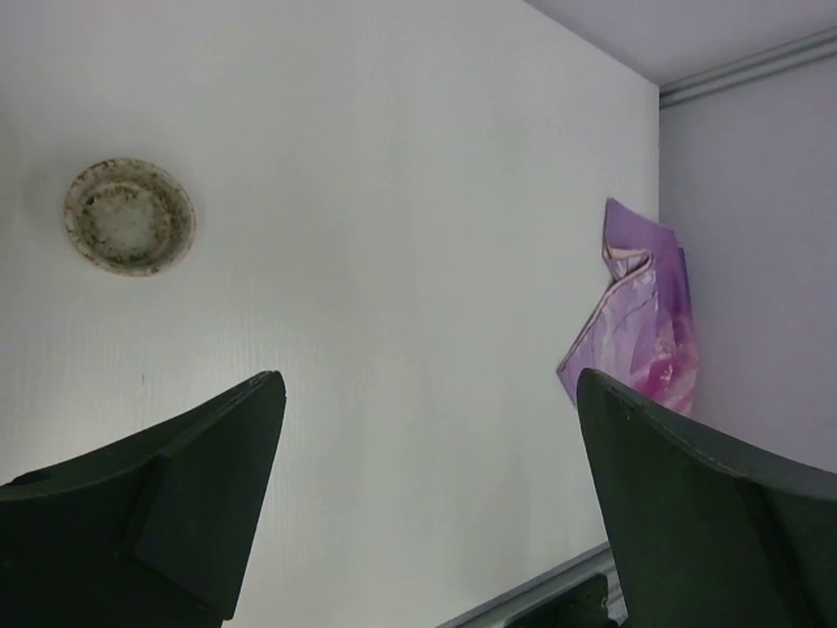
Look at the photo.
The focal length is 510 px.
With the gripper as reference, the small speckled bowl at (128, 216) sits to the left.
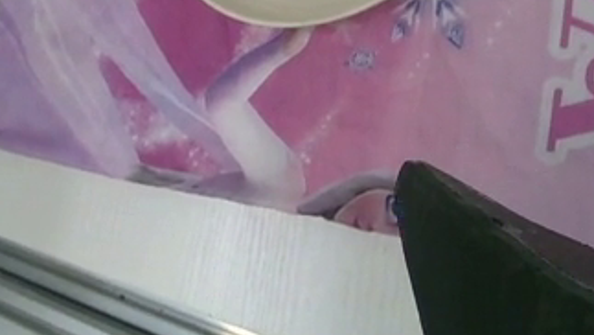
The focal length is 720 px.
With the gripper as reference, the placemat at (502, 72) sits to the right.
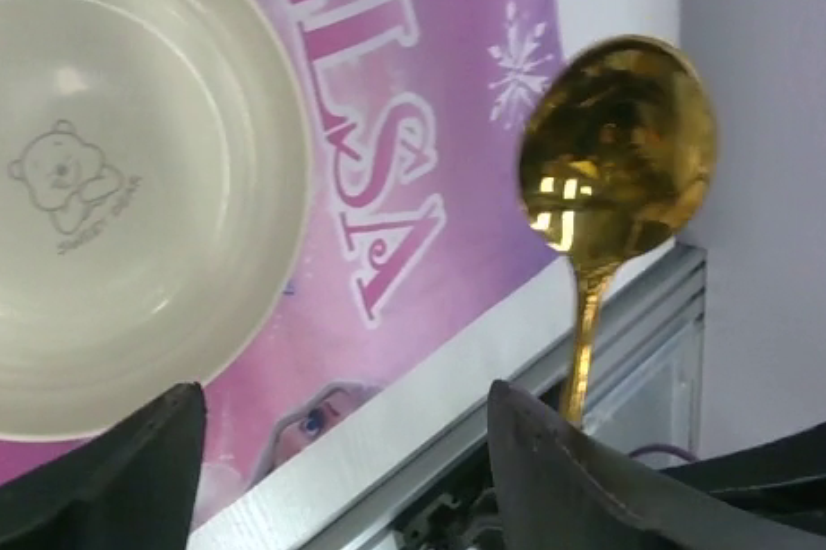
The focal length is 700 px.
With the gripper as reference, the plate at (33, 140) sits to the left.
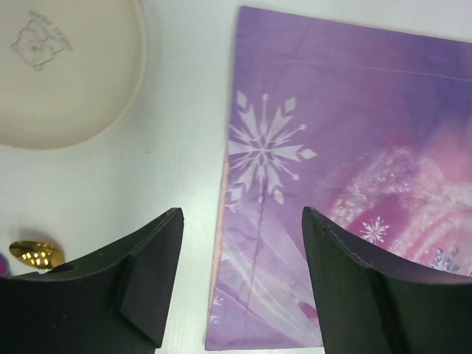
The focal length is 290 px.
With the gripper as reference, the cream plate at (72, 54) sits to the left.
